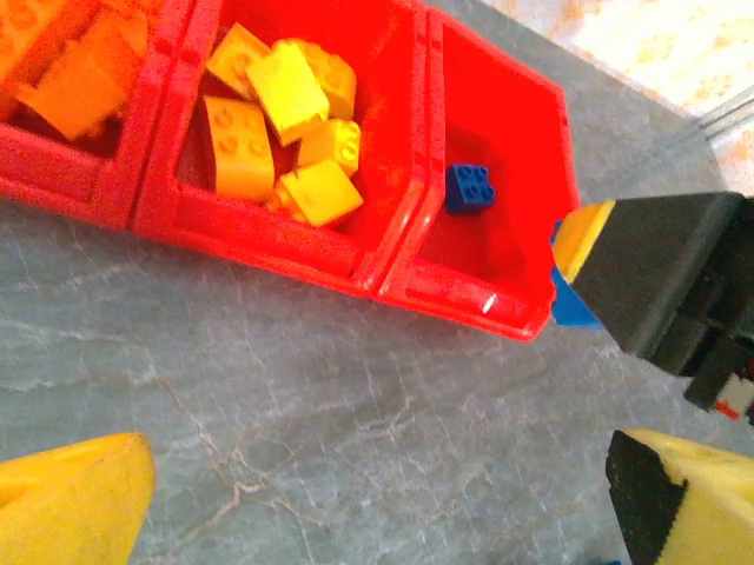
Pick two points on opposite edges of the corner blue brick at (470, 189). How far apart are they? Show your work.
Actual size ≈ 3.5 cm
Edges: (470, 165), (470, 213)
Apparent size = 213 - 165 = 48 px
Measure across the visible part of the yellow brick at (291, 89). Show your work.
Actual size ≈ 3.2 cm
Edges: (262, 106), (315, 77)
Apparent size = √((315 - 262)² + (106 - 77)²) = 60 px
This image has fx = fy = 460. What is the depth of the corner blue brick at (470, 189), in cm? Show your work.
Depth = focal length × actual size / apparent size = 460 × 3.5 / 48 = 33.5 cm
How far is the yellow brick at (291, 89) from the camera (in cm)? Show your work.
Depth = focal length × actual size / apparent size = 460 × 3.2 / 60 = 24.5 cm
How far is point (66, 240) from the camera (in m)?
0.21
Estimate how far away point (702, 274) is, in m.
0.15
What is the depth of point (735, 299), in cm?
14.1
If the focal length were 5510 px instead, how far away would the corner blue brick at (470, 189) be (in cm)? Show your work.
Depth = focal length × actual size / apparent size = 5510 × 3.5 / 48 = 401.8 cm
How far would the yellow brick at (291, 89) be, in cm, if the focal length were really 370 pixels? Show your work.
Depth = focal length × actual size / apparent size = 370 × 3.2 / 60 = 19.7 cm
